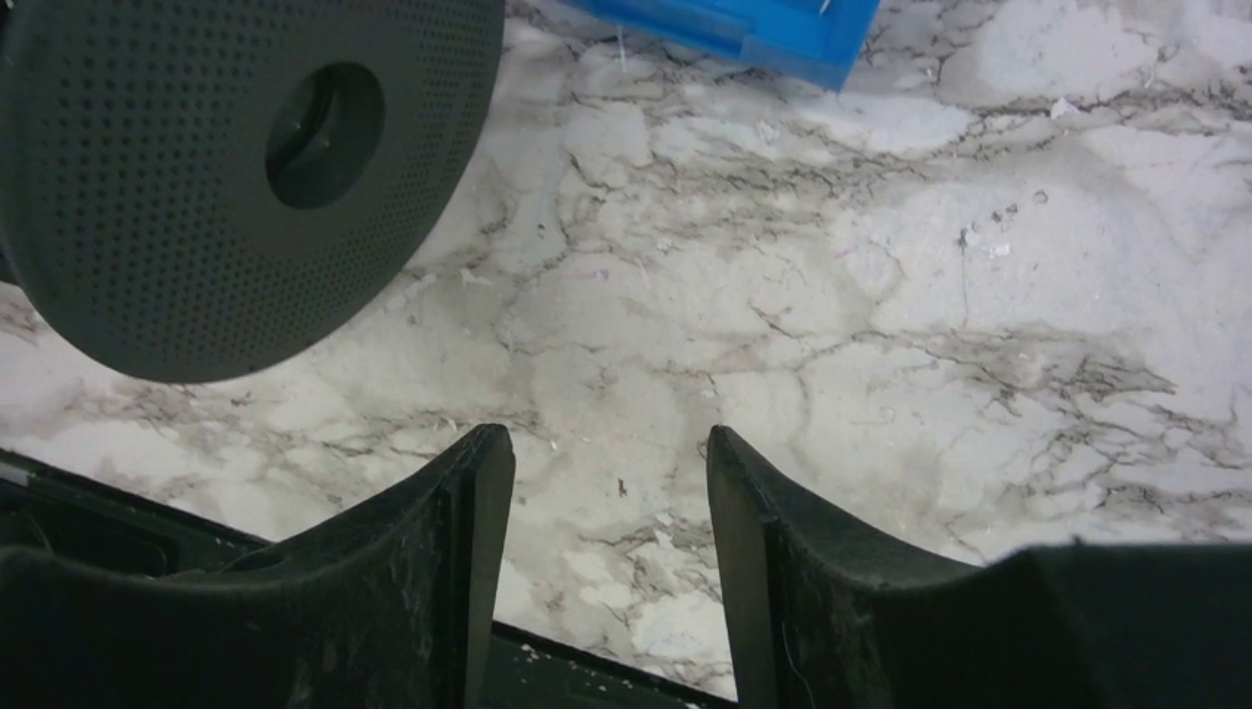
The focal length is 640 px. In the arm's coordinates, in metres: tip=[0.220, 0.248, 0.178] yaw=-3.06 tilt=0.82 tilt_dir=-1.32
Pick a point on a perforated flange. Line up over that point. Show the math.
Perforated flange: pixel (214, 228)
Going straight down, the gripper lands at: (683, 374)
Error right in the image ≈ -0.126 m
Error up in the image ≈ 0.056 m
Image right, in the arm's axes = (cos(yaw), sin(yaw)) = (cos(-3.06), sin(-3.06)) = (-0.997, -0.082)
Image up, in the arm's axes = (-sin(yaw), cos(yaw)) = (0.082, -0.997)
Move = error right × image right + error up × image up = -0.126 × (-0.997, -0.082) + 0.056 × (0.082, -0.997) = (0.130, -0.045) m
New position = tip + move = (0.220, 0.248) + (0.130, -0.045) = (0.350, 0.203) m
Length of the move = √(0.130² + (-0.045)²) = 0.138 m
Lined up to begin with (within 0.02 m)? 0.138 ≥ 0.02, so no
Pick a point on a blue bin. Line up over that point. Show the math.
Blue bin: pixel (784, 36)
Going straight down, the gripper lands at: (683, 374)
Error right in the image ≈ 0.045 m
Error up in the image ≈ 0.130 m
Image right, in the arm's axes = (cos(yaw), sin(yaw)) = (cos(-3.06), sin(-3.06)) = (-0.997, -0.082)
Image up, in the arm's axes = (-sin(yaw), cos(yaw)) = (0.082, -0.997)
Move = error right × image right + error up × image up = 0.045 × (-0.997, -0.082) + 0.130 × (0.082, -0.997) = (-0.034, -0.133) m
New position = tip + move = (0.220, 0.248) + (-0.034, -0.133) = (0.186, 0.115) m
Length of the move = √((-0.034)² + (-0.133)²) = 0.137 m
Lined up to begin with (within 0.02 m)? 0.137 ≥ 0.02, so no
